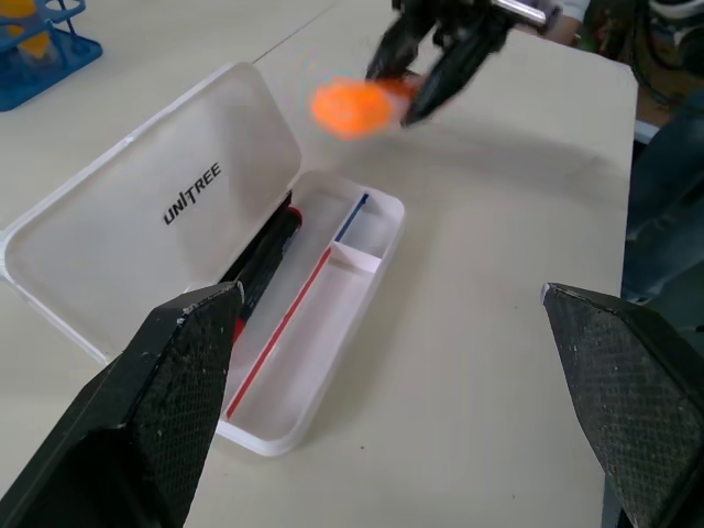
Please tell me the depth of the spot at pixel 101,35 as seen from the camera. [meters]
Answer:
0.446
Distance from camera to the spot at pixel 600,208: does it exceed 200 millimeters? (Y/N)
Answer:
Y
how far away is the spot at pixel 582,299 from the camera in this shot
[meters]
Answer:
0.085
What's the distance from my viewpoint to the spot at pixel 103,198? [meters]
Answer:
0.211
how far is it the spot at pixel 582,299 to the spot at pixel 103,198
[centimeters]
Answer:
21.2
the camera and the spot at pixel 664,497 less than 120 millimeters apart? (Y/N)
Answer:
Y
